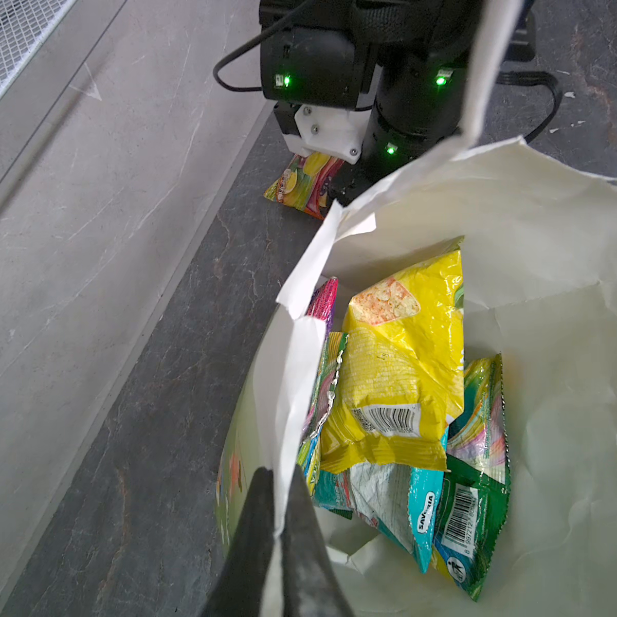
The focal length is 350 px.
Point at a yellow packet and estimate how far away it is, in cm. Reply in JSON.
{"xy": [400, 391], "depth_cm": 17.2}
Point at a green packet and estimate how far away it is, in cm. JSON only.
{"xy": [472, 510], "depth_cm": 22.0}
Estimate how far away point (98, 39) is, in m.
0.37
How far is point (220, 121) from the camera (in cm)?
52.3
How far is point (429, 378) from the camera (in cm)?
17.1
